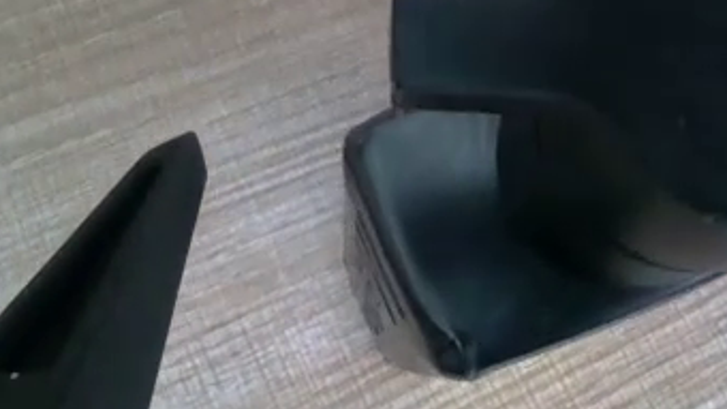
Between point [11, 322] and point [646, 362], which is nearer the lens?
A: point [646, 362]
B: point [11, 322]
B
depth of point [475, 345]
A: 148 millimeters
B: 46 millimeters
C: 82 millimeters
C
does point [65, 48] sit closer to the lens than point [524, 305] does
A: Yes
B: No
B
